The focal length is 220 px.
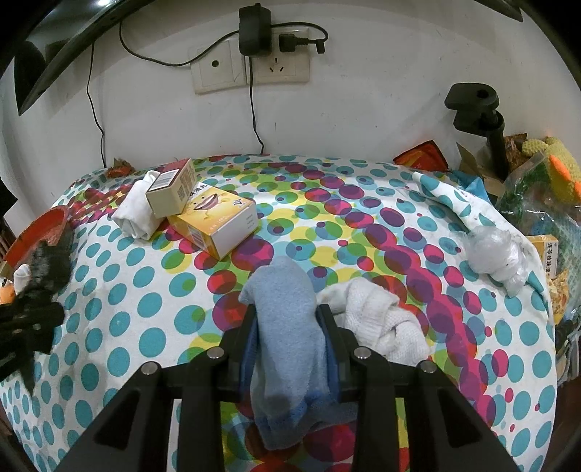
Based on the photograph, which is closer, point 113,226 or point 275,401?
point 275,401

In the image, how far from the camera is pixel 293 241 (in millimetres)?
193

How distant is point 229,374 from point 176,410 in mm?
84

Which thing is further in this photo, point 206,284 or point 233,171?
point 233,171

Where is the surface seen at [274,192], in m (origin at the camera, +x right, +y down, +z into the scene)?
(-0.014, -0.067, 0.249)

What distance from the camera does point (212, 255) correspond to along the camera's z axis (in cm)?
18.4

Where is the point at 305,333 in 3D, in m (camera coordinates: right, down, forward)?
(0.008, 0.035, 0.088)

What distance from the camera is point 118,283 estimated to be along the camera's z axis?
16.8cm

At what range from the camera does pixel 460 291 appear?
0.142 metres

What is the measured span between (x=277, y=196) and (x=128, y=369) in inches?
8.65

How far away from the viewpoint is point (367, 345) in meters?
0.096

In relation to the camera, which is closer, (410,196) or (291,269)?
(291,269)

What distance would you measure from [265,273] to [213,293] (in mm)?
69

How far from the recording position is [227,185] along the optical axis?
26.9 centimetres

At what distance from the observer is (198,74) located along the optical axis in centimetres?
23.2

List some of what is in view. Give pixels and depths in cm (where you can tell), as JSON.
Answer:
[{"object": "black clamp", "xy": [476, 109]}, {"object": "clear plastic wad", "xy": [494, 254]}, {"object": "white knit cloth", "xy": [378, 320], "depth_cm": 9.9}, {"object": "light blue sock", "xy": [287, 320], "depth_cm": 9.3}]

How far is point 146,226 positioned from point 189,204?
52 mm

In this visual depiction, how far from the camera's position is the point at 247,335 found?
0.272ft
